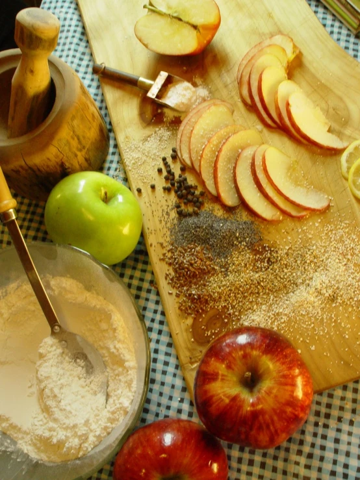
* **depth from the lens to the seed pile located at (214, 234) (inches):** 22.8
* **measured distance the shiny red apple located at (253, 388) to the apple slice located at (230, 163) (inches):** 7.5
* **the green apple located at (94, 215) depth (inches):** 21.3
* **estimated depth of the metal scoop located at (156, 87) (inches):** 24.0
